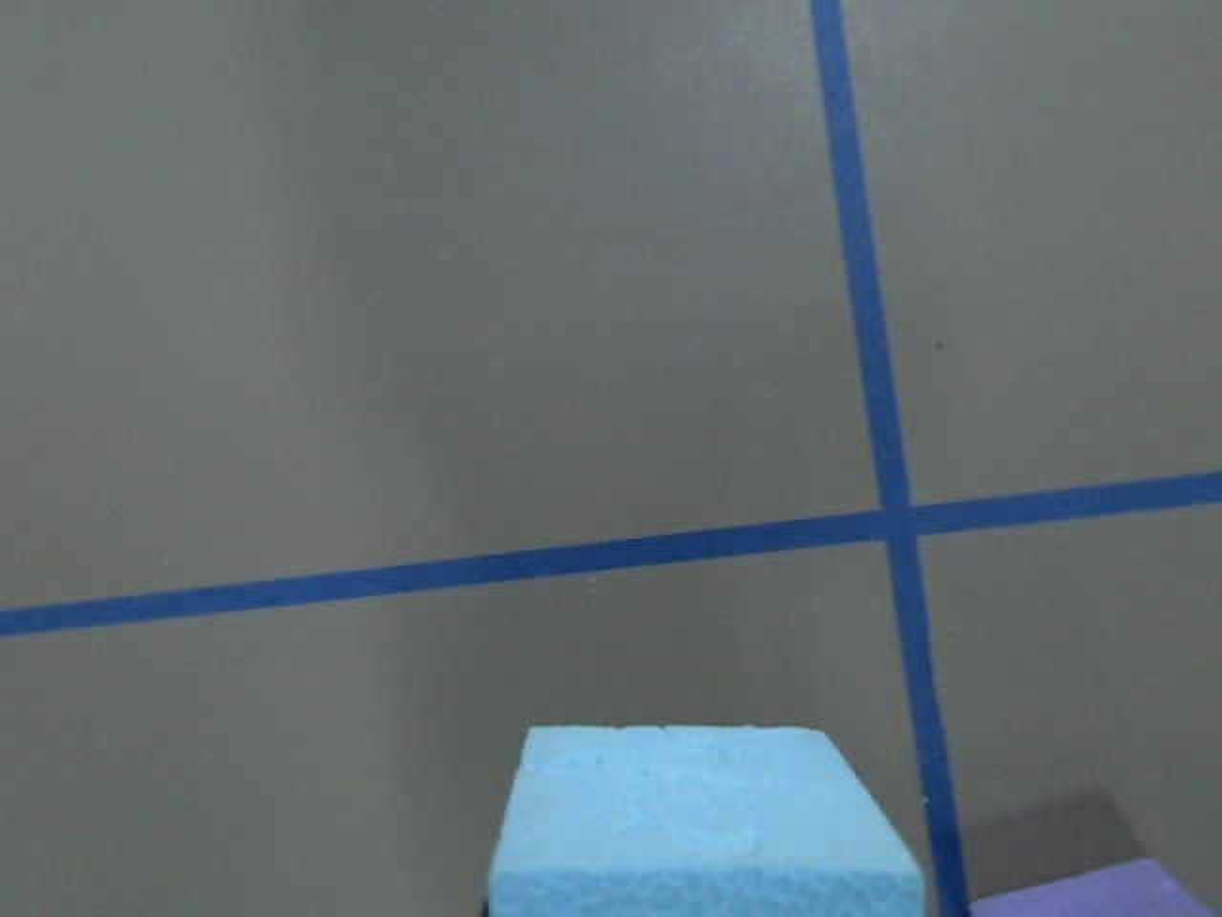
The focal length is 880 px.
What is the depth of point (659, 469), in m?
0.305
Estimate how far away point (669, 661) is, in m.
0.305
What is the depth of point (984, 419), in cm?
29.1
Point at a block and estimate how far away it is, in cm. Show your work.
Location: (634, 820)
Edges: (505, 821), (886, 821)
Size in pixels = 886 - 505 = 381 px
Physical size: about 4.9 cm
Depth = focal length * physical size / size in pixels = 880 * 4.9 / 381 = 11.3 cm
